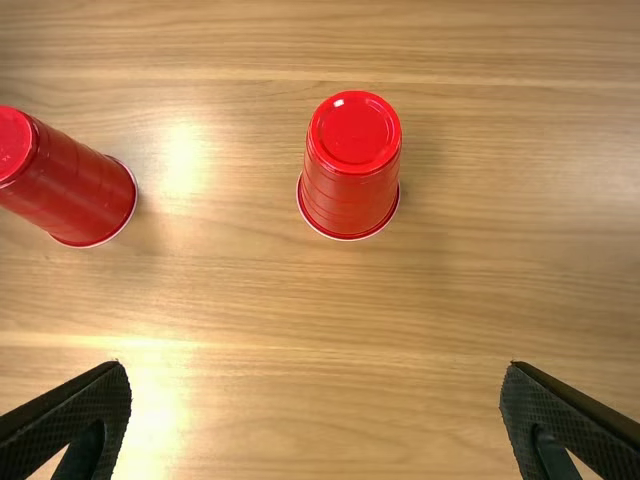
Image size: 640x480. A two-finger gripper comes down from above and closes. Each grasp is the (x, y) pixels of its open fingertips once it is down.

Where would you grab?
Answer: [[293, 158], [410, 171]]

